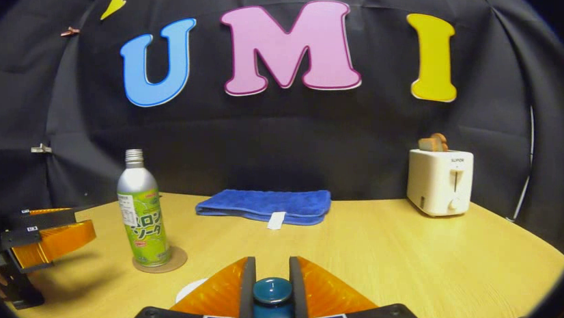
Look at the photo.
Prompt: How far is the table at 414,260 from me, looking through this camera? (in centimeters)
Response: 27cm.

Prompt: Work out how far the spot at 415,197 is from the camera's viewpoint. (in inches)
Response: 21in.

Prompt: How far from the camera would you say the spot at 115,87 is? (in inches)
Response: 24in.

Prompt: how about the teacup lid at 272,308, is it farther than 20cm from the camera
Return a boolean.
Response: False

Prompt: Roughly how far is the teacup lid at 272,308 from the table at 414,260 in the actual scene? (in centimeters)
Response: 30cm.

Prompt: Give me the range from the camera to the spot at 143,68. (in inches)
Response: 23in.

